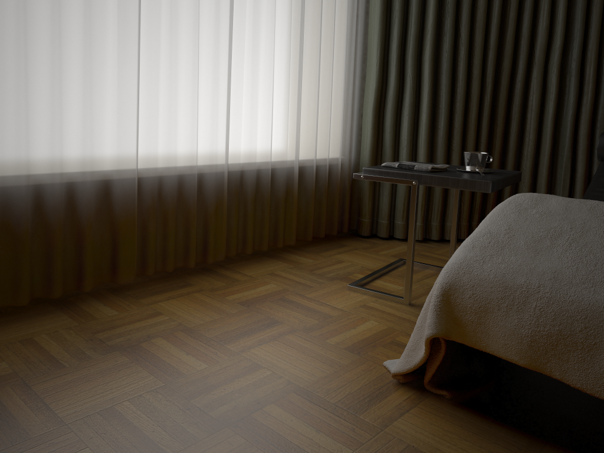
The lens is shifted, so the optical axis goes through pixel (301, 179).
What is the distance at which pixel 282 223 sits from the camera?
2661 mm

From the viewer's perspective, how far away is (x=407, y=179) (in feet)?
6.63

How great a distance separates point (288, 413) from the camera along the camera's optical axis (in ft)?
4.18

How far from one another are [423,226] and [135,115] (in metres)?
1.78

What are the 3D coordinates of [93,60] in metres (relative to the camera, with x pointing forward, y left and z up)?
(1.87, 0.75, 0.43)

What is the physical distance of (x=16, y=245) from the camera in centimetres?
174

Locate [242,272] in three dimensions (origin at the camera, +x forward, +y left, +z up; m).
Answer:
(2.37, 0.27, -0.42)

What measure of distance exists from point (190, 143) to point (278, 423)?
1287 millimetres

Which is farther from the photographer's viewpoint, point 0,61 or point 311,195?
point 311,195

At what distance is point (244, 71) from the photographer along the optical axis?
2.42 metres

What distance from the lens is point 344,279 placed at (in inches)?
91.5

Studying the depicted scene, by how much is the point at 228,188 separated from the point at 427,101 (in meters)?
1.28

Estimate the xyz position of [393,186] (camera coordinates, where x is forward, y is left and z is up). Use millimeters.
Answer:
(3114, -545, -42)

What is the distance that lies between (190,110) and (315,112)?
0.78 metres

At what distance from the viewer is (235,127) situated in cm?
240

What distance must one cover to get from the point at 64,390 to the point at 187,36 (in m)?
1.41

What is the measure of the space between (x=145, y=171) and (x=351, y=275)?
3.35ft

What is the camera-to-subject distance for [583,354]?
110 cm

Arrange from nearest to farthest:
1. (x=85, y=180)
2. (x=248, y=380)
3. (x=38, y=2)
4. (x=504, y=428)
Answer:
(x=504, y=428), (x=248, y=380), (x=38, y=2), (x=85, y=180)

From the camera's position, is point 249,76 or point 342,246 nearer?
point 249,76

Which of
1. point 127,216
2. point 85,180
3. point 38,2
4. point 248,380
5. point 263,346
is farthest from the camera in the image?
point 127,216

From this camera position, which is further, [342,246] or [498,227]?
[342,246]

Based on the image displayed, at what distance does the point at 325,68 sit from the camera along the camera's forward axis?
111 inches
